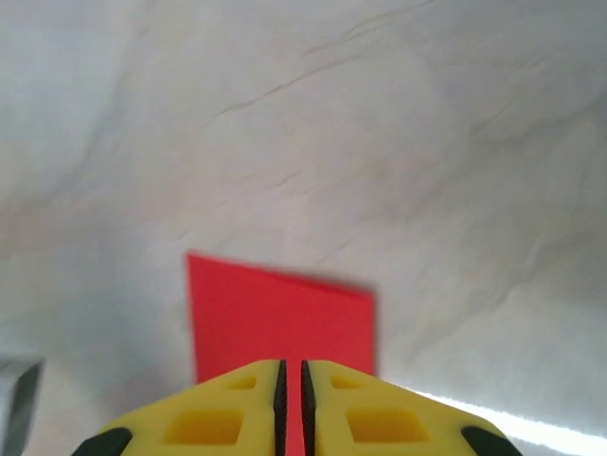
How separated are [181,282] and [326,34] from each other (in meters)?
0.13

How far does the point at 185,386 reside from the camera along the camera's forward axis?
0.21 meters

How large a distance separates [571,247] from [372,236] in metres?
0.05

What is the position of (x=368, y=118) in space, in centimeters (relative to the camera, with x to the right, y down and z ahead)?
(1.9, -3.2, 12.9)

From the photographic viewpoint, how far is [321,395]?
73mm

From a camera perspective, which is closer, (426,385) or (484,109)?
(484,109)

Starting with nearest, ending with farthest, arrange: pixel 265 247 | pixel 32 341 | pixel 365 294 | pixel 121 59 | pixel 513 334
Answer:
pixel 513 334
pixel 365 294
pixel 265 247
pixel 121 59
pixel 32 341

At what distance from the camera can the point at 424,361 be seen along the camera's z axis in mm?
134

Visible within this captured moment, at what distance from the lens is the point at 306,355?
162 millimetres

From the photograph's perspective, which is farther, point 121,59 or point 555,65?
point 121,59

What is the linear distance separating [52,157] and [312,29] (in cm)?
19.8

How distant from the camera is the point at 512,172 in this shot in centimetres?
10.9

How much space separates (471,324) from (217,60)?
126 millimetres

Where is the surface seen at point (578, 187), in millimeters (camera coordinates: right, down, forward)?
(63, -9, 102)

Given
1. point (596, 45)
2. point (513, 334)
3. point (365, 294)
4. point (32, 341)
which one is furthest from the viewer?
point (32, 341)

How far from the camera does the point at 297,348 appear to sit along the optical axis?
163mm

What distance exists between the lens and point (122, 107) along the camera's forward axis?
20.3 centimetres

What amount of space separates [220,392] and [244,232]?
3.89 inches

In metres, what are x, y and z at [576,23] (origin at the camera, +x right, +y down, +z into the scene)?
(0.060, -0.045, 0.096)

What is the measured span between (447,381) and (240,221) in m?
0.09

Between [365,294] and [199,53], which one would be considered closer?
[365,294]

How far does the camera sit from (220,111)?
0.541 ft

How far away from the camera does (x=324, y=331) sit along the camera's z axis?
154 mm
